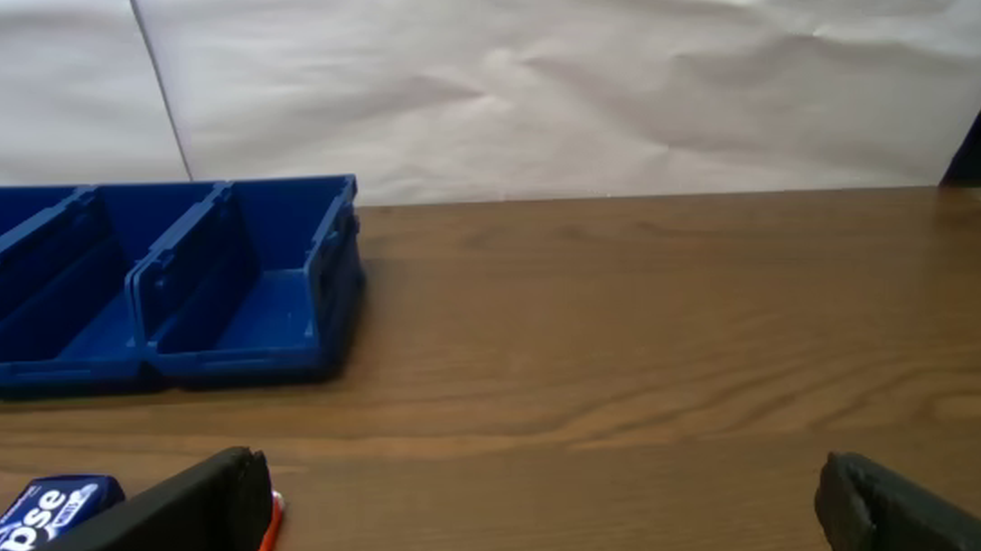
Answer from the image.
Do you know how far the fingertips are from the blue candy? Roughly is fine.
0.28 meters
